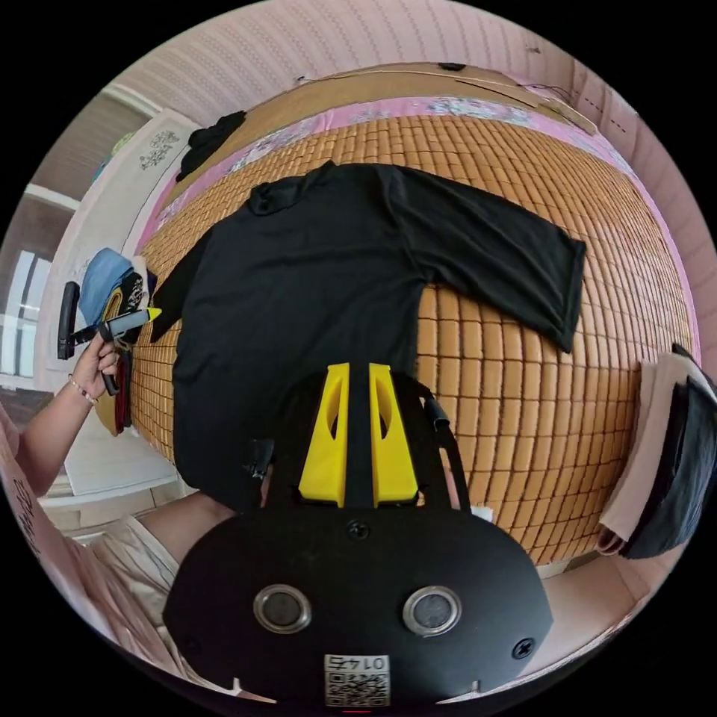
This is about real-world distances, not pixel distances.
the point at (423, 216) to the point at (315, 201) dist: 7 in
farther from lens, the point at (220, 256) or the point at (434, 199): the point at (220, 256)
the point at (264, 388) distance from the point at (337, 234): 9 in
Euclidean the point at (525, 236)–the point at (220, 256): 20 in
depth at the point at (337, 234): 10 in
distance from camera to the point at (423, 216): 9 in
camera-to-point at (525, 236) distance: 7 in
